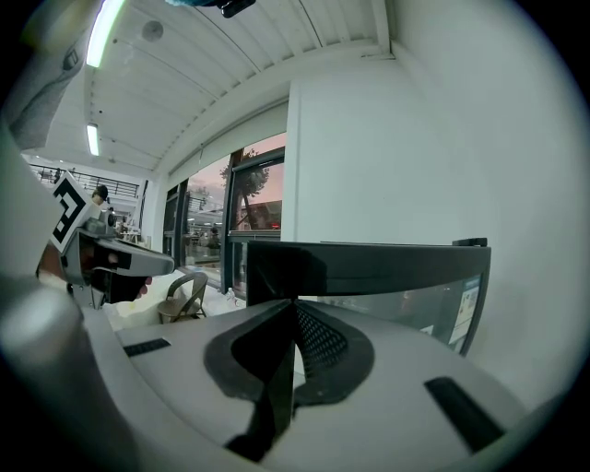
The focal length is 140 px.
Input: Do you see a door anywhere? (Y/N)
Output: Y
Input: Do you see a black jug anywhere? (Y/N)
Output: N
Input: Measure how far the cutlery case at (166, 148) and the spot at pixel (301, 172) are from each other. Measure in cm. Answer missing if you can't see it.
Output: missing
